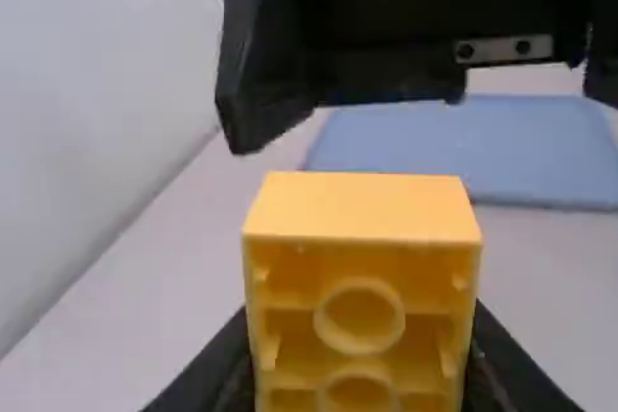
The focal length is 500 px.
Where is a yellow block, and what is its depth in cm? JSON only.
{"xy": [362, 261], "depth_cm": 7.3}
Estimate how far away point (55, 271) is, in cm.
48.0
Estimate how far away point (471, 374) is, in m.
0.072
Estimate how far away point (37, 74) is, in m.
0.457
